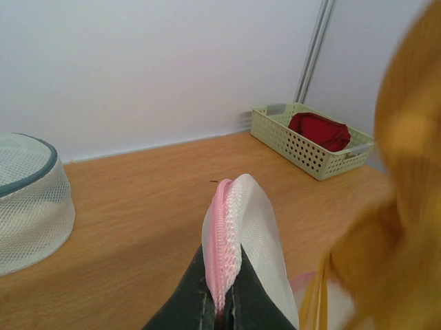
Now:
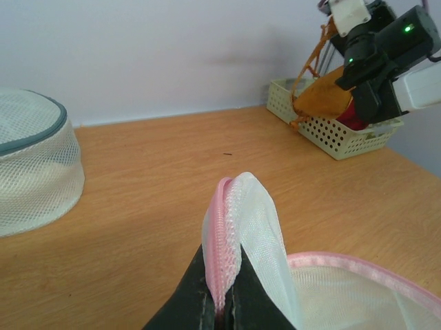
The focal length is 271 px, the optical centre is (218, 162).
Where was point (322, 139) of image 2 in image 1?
[303, 161]
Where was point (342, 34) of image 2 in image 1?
moved
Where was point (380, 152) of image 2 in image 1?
[360, 170]
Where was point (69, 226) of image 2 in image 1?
[61, 262]
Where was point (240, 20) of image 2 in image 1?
[220, 55]
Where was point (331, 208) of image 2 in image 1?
[315, 228]
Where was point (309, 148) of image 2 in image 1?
[292, 171]
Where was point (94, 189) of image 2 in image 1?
[84, 224]
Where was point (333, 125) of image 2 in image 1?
[313, 148]
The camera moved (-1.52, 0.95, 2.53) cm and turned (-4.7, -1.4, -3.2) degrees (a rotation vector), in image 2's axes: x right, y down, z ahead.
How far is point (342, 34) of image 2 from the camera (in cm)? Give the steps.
In image 1: it moved, so can't triangulate
Depth by eye ≈ 46.9 cm
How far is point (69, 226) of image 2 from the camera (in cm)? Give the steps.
In image 1: (61, 262)
Lens distortion: small
With the camera's turn undone = (61, 262) rotated by (4.7, 1.4, 3.2) degrees = (69, 228)
Parallax in y = 228 - 226 = 2 px, too small to triangulate
Depth by eye ≈ 35.7 cm
